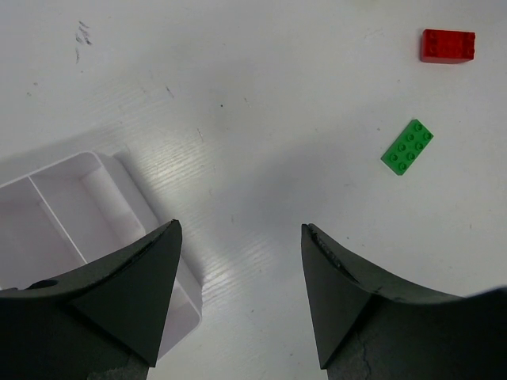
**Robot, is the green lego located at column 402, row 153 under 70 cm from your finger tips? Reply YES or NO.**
YES.

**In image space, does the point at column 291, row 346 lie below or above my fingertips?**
Below.

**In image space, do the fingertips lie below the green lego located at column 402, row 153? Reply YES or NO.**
YES.

